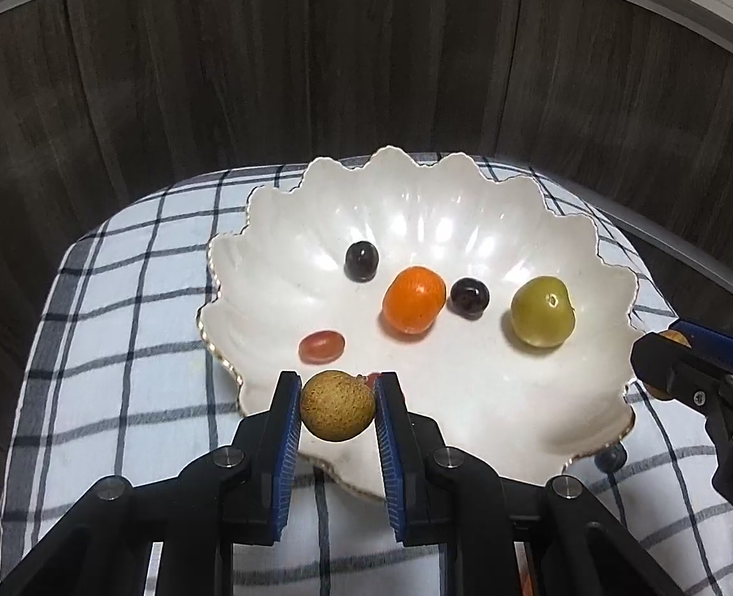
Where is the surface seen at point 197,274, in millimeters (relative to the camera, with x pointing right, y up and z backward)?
(-138, 19, -301)

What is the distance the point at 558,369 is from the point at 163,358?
0.894 feet

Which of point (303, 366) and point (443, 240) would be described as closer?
point (303, 366)

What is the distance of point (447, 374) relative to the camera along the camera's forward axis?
248 mm

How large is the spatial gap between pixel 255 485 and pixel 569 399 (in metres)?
0.216

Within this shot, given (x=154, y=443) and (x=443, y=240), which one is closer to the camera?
(x=154, y=443)

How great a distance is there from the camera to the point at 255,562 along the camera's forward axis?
165 millimetres

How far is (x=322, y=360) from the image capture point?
9.59 inches

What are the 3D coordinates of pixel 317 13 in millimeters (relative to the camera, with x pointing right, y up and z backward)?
(-80, 519, -577)

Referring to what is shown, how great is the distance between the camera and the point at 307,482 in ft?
0.658

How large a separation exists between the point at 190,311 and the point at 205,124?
404 millimetres

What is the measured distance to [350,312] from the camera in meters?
0.281

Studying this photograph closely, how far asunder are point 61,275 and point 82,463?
18.7 cm

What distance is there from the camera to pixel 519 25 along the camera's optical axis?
43.5 centimetres

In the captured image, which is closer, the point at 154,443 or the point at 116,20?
the point at 154,443

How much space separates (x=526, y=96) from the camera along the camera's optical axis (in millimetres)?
503

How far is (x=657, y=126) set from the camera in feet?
1.341
